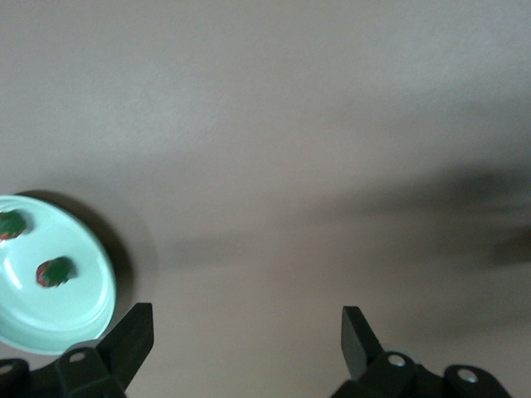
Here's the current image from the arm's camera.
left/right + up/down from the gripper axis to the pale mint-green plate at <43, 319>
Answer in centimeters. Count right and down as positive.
(-27.0, 10.4)
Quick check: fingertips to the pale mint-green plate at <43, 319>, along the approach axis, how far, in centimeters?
22.5
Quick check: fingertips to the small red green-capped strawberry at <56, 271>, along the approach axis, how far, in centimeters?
18.8
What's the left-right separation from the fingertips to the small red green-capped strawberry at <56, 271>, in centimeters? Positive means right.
-22.6
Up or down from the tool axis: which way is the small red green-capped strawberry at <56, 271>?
down
